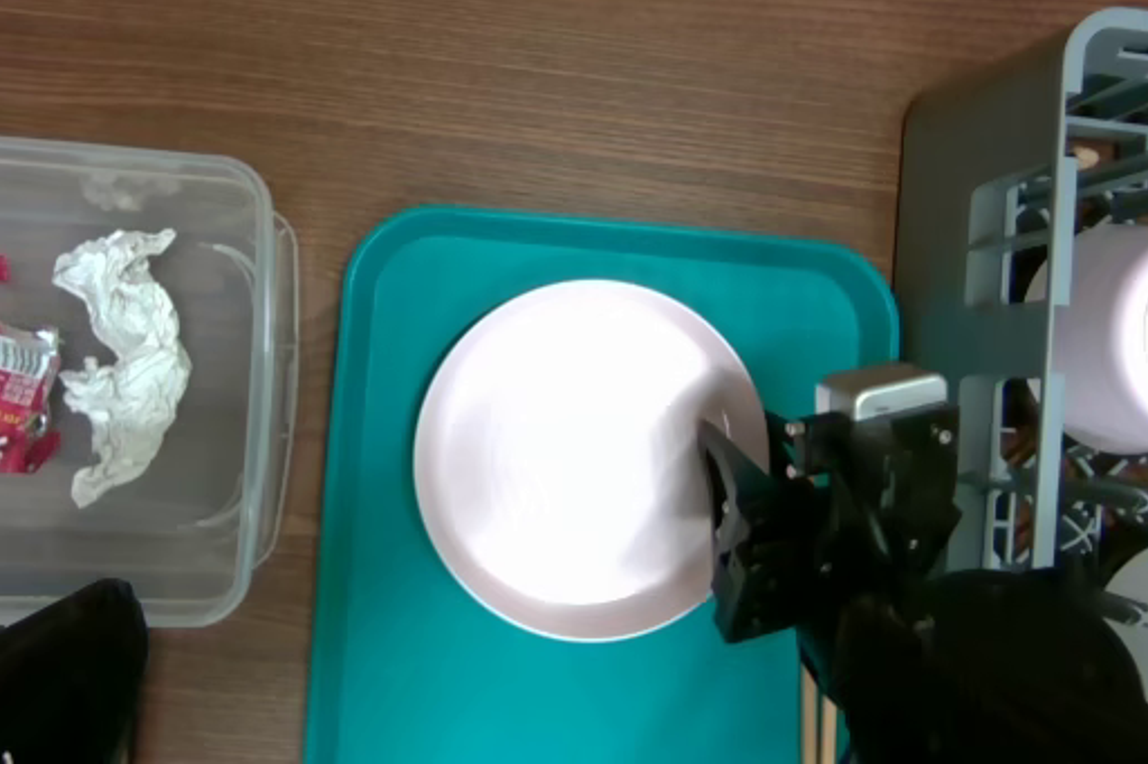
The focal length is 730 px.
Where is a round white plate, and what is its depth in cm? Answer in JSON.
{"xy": [584, 379], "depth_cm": 39.4}
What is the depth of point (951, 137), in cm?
38.2
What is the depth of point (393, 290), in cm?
39.2
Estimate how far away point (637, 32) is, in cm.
41.0
